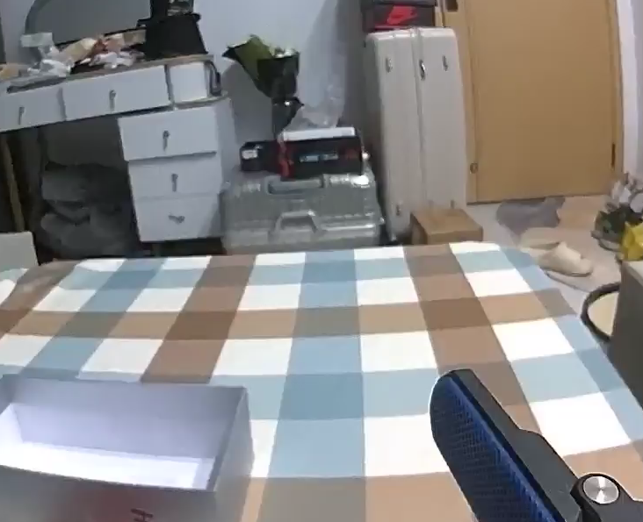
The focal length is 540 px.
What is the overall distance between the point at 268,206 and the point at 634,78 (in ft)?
5.923

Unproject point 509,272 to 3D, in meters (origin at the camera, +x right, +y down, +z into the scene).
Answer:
(0.219, 0.016, 0.604)

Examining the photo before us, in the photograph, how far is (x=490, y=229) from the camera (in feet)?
6.596

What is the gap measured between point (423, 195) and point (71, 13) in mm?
1584

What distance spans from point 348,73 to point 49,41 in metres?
1.182

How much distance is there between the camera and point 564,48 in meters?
2.063

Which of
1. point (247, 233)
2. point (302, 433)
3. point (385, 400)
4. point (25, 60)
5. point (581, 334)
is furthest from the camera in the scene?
point (25, 60)

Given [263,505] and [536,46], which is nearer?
[263,505]

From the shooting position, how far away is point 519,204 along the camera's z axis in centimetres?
226.3

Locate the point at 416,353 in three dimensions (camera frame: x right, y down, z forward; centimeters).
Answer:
(8.5, 8.1, 46.6)

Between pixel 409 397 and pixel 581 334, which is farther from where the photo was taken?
pixel 581 334

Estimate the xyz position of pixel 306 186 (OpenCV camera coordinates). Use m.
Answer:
(-0.042, -0.212, 1.543)

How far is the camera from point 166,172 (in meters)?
1.782

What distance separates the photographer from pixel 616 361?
0.467m

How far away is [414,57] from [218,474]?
5.168 feet

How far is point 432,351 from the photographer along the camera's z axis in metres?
0.469

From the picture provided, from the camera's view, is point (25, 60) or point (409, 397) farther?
point (25, 60)

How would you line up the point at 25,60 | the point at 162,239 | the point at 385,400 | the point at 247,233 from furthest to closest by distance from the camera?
the point at 25,60, the point at 162,239, the point at 247,233, the point at 385,400

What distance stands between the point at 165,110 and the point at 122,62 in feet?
0.820

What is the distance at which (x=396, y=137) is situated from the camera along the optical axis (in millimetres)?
1689

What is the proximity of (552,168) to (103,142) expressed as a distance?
1.971 metres

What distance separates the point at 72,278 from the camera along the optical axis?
66.9 cm

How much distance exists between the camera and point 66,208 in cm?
194.0
